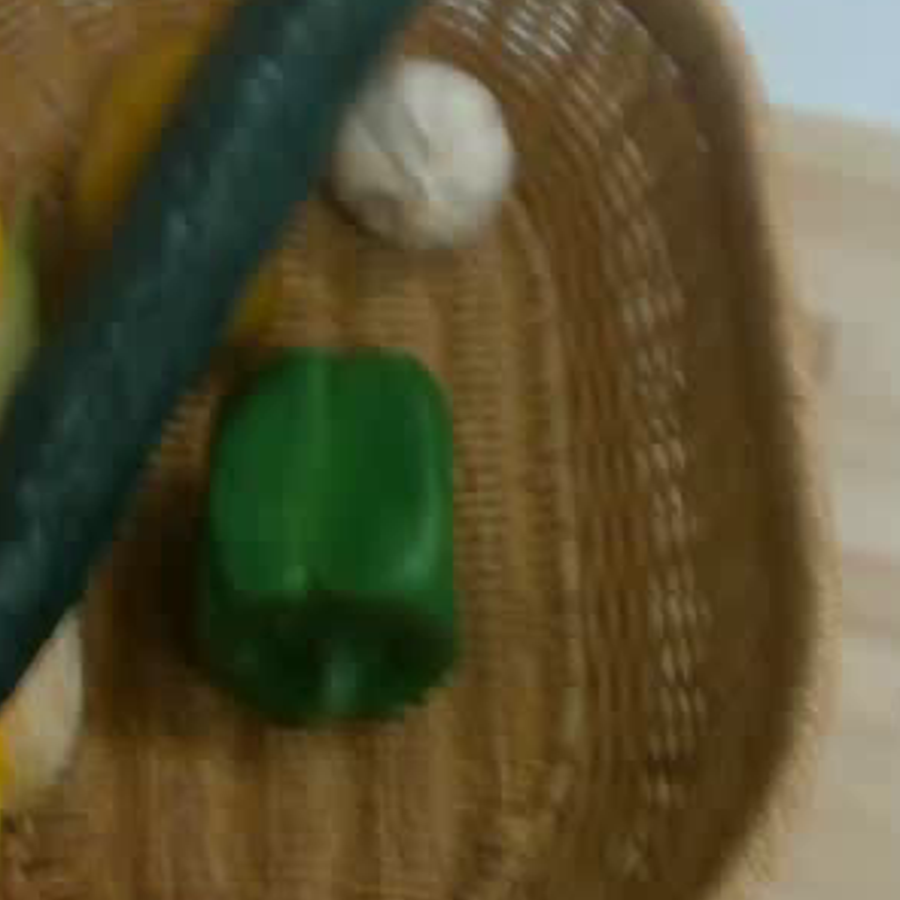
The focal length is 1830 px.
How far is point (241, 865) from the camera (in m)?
0.46
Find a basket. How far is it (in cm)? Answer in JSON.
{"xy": [460, 895], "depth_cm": 45.2}
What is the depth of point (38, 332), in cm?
47.5
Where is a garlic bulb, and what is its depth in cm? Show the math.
Position in the image: (424, 153)
Opposite edges: (387, 238), (467, 77)
Size in the image = √((467 − 387)² + (238 − 77)²) = 180 px
Physical size ≈ 4.7 cm
Depth = focal length × physical size / size in the image = 1830 × 4.7 / 180 = 47.8 cm
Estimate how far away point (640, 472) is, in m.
0.48
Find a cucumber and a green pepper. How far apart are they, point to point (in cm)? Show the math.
Cucumber: pixel (241, 153), depth ≈ 43.2 cm
Green pepper: pixel (329, 503), depth ≈ 43.4 cm
Difference in the image plane ≈ 8.4 cm
Depth difference = 43.4 − 43.2 = 0.2 cm
Distance = √(difference in the image plane² + depth difference²) = √(8.4² + 0.2²) = 8.4 cm
